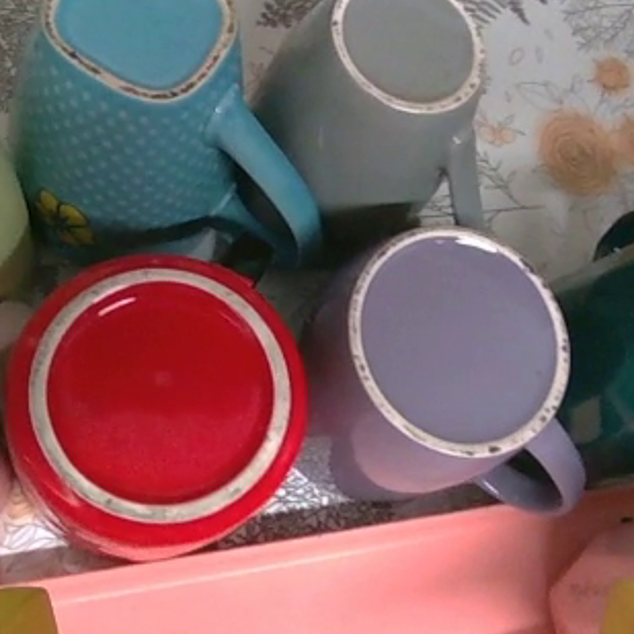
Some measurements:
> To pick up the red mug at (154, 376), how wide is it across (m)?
0.080 m, roughly.
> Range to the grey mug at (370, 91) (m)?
It's 0.240 m away.
